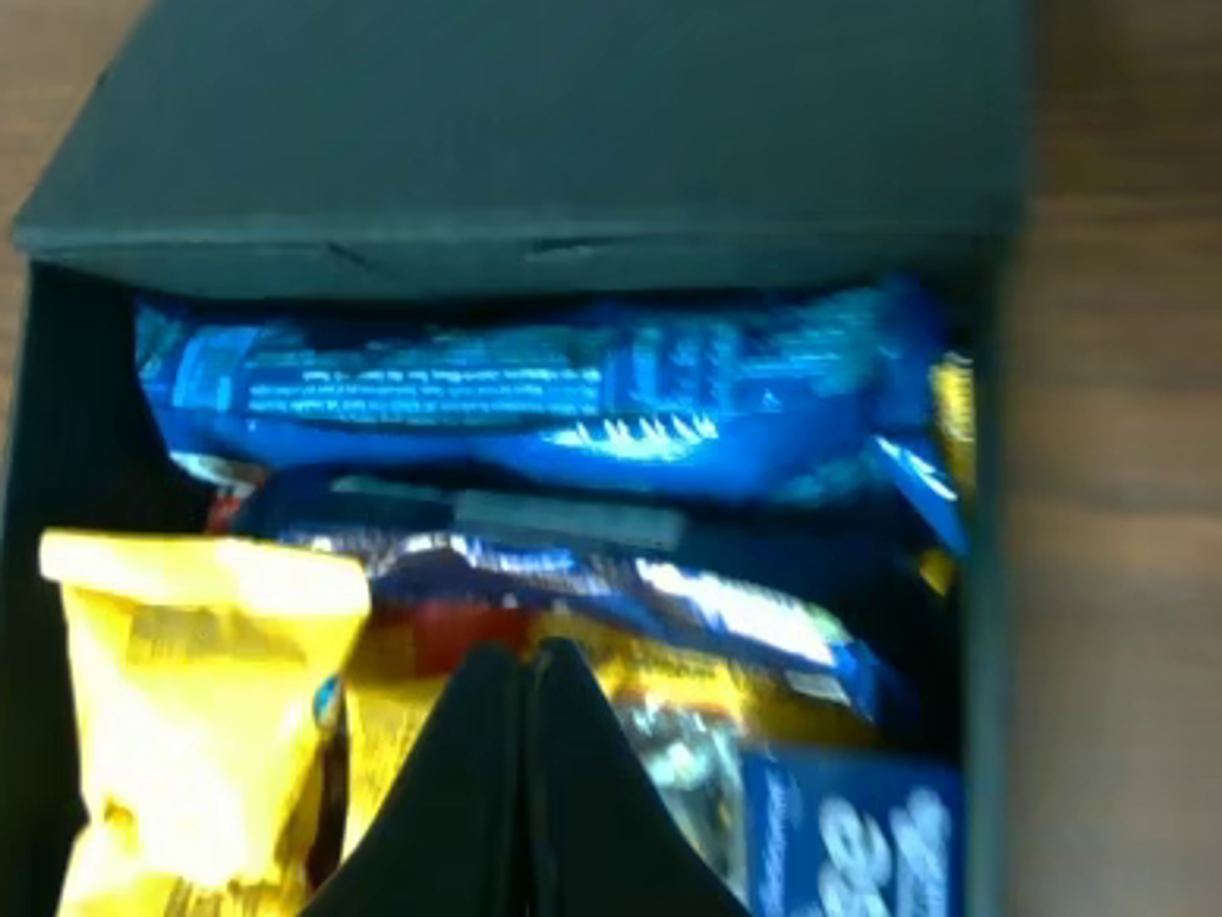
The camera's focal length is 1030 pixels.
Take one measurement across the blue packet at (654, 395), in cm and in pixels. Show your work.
Real size ≈ 16.9 cm
Edges: (153, 408), (928, 389)
Size in the image = √((928 − 153)² + (408 − 389)²) = 775 px
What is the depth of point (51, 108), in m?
0.335
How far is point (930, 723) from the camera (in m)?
0.175
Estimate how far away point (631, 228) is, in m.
0.173
